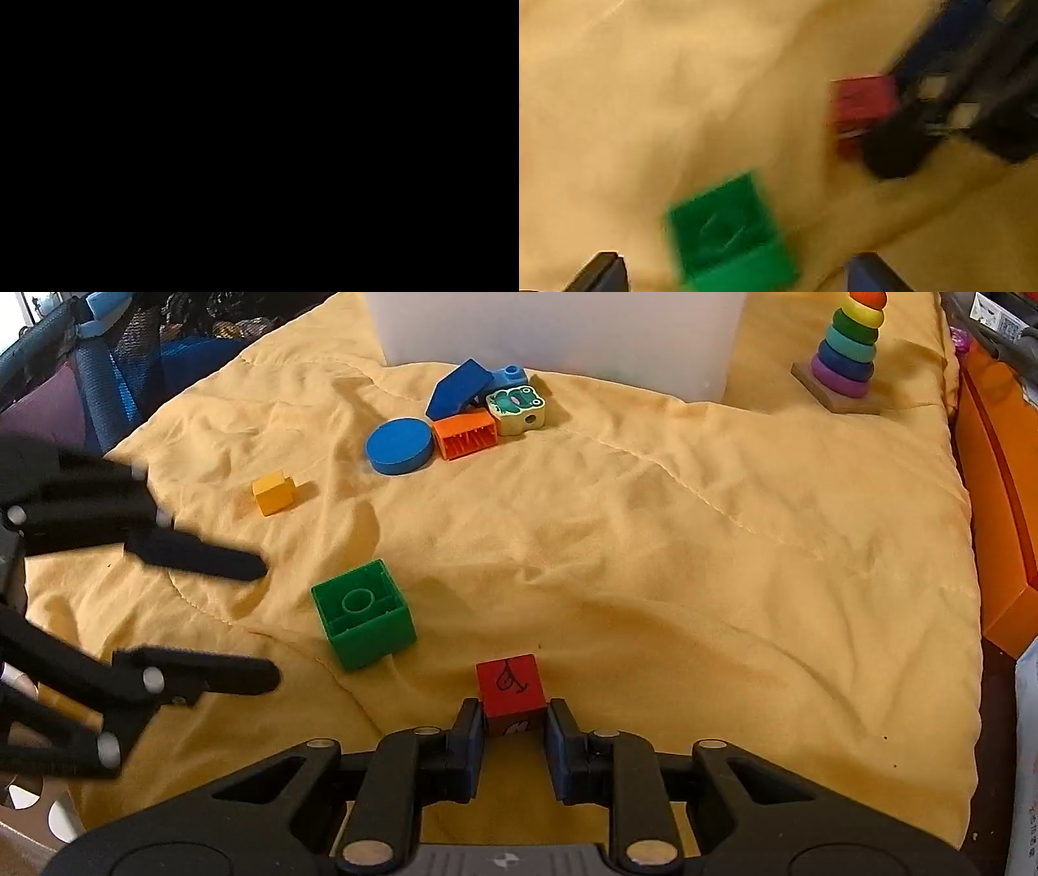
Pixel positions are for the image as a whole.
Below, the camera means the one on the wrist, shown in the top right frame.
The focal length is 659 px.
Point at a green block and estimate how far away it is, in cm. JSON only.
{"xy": [732, 243], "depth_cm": 17.3}
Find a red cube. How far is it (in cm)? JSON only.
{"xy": [861, 99], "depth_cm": 20.3}
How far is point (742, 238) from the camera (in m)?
0.175
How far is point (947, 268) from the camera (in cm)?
17.2
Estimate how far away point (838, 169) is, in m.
0.206
